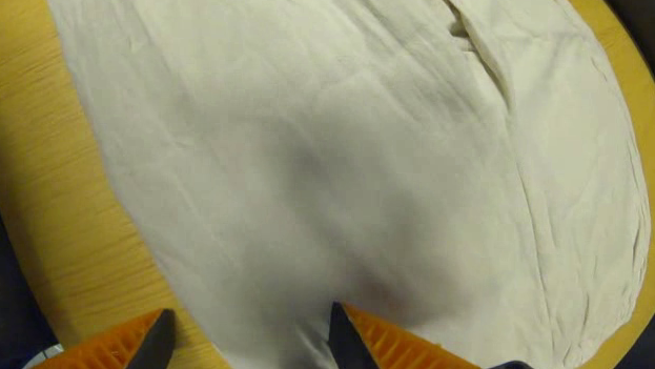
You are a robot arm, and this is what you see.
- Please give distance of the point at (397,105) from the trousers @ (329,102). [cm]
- 3.7 cm
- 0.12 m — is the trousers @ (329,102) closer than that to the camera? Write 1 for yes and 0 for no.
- 0
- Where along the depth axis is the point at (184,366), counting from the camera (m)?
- 0.135 m
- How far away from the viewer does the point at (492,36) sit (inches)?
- 7.6 in
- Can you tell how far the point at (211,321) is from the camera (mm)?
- 139 mm
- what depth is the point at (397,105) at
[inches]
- 6.6 in
